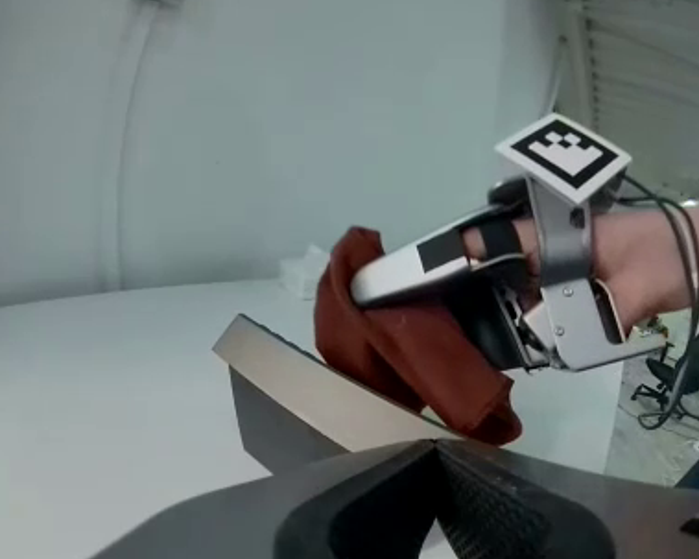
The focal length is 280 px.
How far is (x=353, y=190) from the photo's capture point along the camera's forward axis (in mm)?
731

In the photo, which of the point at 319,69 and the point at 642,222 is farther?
the point at 319,69

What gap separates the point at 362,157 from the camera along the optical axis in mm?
711

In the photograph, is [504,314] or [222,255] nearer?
[504,314]

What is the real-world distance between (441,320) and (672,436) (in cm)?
335.4

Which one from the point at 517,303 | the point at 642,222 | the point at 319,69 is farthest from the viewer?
the point at 319,69

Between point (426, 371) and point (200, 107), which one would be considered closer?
point (426, 371)

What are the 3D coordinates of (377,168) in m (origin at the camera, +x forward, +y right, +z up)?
(0.755, 0.067, 0.307)

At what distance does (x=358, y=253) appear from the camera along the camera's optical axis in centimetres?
18.8

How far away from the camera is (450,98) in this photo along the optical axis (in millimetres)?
836

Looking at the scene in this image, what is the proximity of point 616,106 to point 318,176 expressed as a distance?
3271 millimetres

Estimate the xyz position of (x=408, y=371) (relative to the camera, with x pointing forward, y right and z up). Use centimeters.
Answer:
(15.0, 3.2, -5.3)

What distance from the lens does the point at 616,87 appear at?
1.538m

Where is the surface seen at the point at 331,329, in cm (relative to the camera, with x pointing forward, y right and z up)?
(19.0, -1.3, -3.4)

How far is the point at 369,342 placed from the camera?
0.166 metres

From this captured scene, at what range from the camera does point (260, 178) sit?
564 millimetres

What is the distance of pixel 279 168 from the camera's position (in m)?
0.582

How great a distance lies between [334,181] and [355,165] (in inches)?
2.91

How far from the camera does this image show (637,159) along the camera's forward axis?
2.308 metres

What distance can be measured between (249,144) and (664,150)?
160.74 inches

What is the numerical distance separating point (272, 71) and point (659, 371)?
3.648 meters

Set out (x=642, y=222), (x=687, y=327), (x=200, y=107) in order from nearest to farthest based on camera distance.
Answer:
(x=642, y=222) < (x=200, y=107) < (x=687, y=327)

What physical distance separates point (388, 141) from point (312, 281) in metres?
0.497
